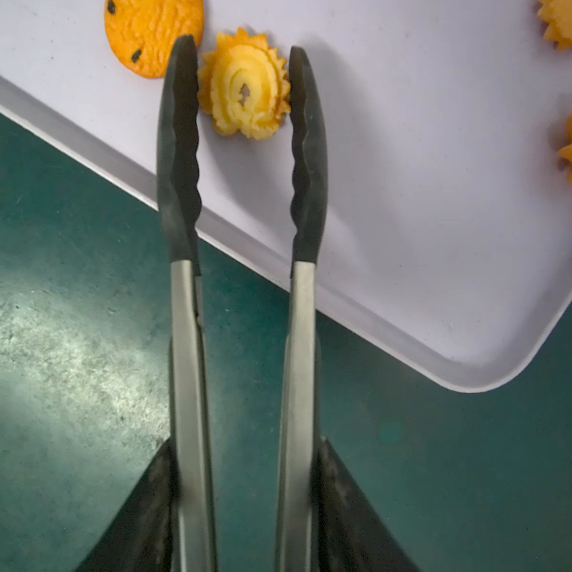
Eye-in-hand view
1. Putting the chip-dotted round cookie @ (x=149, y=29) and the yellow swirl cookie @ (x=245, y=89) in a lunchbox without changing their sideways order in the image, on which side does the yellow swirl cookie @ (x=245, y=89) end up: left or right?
right
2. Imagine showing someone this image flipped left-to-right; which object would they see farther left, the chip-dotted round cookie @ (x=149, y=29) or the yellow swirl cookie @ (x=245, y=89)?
the yellow swirl cookie
